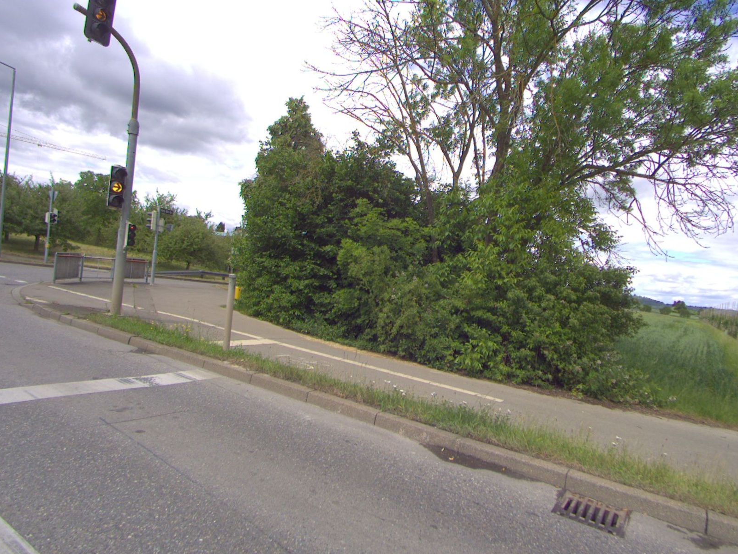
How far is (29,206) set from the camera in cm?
4150

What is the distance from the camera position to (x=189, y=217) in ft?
158

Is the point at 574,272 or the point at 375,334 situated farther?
the point at 375,334

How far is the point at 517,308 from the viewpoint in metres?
10.00

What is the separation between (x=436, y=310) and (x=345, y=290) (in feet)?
11.3

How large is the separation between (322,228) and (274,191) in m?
2.45

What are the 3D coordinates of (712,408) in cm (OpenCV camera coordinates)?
(724, 266, 906)

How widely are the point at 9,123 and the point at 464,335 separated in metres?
28.9

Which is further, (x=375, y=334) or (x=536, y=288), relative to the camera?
(x=375, y=334)

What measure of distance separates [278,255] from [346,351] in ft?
16.6

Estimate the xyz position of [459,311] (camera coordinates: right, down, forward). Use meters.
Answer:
(2.23, 0.81, 11.04)

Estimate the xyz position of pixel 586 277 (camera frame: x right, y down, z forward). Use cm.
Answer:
(487, 1, 991)

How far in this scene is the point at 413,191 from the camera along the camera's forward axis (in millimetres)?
15019

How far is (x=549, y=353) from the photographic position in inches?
372

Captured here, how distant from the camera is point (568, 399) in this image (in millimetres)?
8939

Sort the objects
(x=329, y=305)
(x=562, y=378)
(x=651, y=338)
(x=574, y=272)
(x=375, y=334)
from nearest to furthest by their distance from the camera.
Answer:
(x=562, y=378) < (x=574, y=272) < (x=375, y=334) < (x=329, y=305) < (x=651, y=338)

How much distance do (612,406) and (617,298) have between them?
2361 mm

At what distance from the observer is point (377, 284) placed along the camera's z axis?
36.4ft

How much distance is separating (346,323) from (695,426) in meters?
8.19

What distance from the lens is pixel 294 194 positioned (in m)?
13.9

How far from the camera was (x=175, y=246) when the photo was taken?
46778 mm

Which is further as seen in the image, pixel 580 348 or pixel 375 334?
pixel 375 334

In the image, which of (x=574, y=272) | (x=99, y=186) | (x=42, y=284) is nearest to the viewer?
(x=574, y=272)
